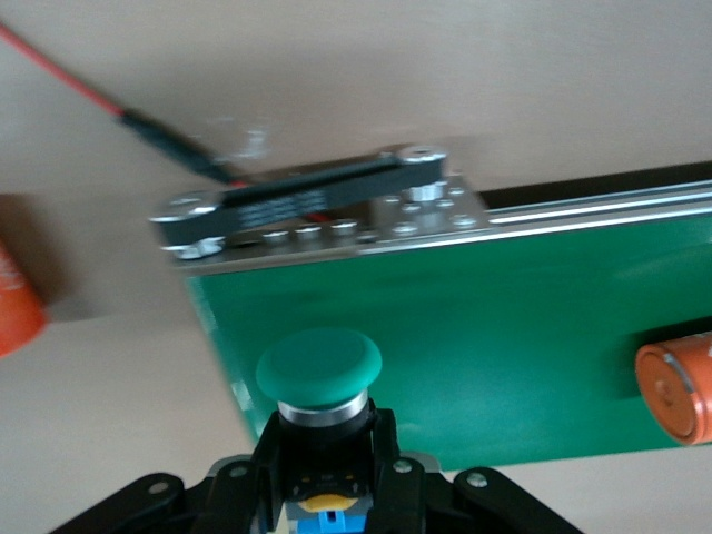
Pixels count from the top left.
### need width of the green-capped button
Answer in m. Answer in a sentence.
I'd say 0.040 m.

### How far is the orange cylinder at <673, 369> from where the picture was taken, in m? Answer in a sentence.
Its depth is about 0.183 m.

### Could you tell me how far apart the green-capped button at <317, 367> and the orange cylinder at <673, 369> really are, in m? Answer in a sentence.
The distance is about 0.156 m.

